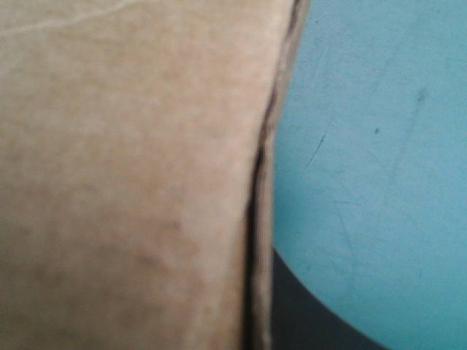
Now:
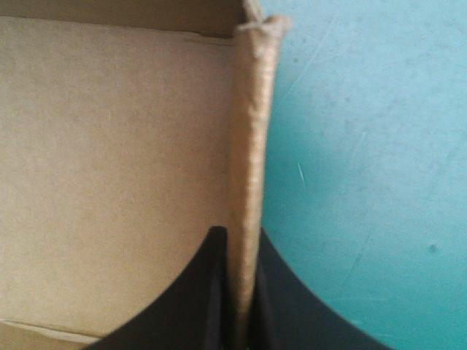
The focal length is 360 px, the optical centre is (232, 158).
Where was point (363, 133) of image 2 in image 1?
[328, 40]
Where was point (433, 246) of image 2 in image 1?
[379, 129]
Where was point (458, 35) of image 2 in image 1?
out of view
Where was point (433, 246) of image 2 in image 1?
[378, 129]
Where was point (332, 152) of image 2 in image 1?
[305, 54]
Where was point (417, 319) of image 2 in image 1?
[368, 190]
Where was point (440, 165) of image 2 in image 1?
[382, 66]
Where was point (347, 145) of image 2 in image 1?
[316, 49]
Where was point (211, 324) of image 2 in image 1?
on the gripper
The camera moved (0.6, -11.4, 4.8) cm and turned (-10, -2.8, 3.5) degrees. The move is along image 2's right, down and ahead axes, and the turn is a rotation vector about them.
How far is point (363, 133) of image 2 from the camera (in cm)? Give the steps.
Match in image 1: (328, 40)
Lens distortion: small
Without the rotation = (328, 40) rotated by (10, 2.8, -3.5) degrees = (346, -44)
Disparity in y = -44 - 133 = -177 px
Pixels from centre = -44 - 158 = -202 px
Depth = (focal length · move down - pixels from centre · move ahead) / disparity = (360 · (-11.4) - (-202) · 4.8) / (-177) = (-4104 - (-969.6)) / (-177) = -3134.4 / (-177) = 17.7 cm
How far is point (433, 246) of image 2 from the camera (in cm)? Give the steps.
Match in image 1: (379, 129)
Lens distortion: small
Without the rotation = (379, 129) rotated by (10, 2.8, -3.5) degrees = (401, 53)
Disparity in y = 53 - 246 = -193 px
Pixels from centre = 53 - 158 = -105 px
Depth = (focal length · move down - pixels from centre · move ahead) / disparity = (360 · (-11.4) - (-105) · 4.8) / (-193) = (-4104 - (-504)) / (-193) = -3600 / (-193) = 18.7 cm
